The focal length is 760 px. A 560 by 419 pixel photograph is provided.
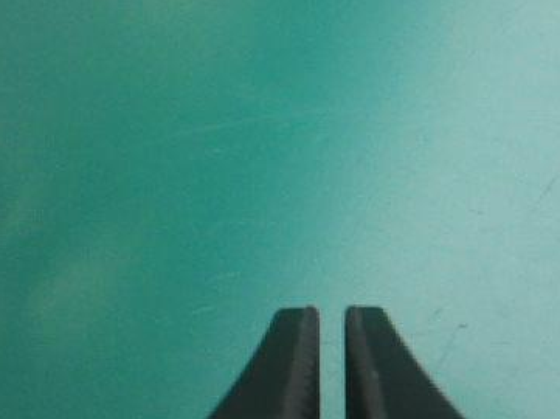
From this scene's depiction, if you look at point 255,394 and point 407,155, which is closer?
point 255,394

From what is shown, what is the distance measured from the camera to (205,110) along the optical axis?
0.420 metres

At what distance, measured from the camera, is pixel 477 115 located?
39.1cm

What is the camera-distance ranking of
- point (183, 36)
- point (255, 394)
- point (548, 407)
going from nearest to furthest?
point (255, 394) → point (548, 407) → point (183, 36)

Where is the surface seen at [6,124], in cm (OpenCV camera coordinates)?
(-15.4, -4.8, 43.9)

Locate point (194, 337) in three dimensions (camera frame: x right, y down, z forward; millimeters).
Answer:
(-42, 64, 390)

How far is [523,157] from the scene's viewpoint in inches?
15.02

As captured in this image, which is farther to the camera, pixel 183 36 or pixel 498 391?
pixel 183 36

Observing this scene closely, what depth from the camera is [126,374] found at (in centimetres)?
39.2

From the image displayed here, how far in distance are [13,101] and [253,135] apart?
142 millimetres

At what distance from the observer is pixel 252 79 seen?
41.9 cm

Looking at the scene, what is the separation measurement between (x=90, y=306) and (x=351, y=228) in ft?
0.459

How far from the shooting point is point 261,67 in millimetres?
420

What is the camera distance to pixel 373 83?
406 mm

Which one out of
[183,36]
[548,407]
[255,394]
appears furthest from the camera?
[183,36]

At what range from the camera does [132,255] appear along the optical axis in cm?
40.7

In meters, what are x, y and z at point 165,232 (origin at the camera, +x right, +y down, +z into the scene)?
(-0.060, 0.012, 0.407)

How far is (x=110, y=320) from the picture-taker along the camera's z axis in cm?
40.1

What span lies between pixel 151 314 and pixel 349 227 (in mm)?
110

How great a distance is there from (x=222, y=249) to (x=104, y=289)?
0.212 ft

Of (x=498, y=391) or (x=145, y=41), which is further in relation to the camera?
(x=145, y=41)

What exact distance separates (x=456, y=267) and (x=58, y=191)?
21.6 centimetres

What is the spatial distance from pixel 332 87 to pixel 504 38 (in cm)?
9.5
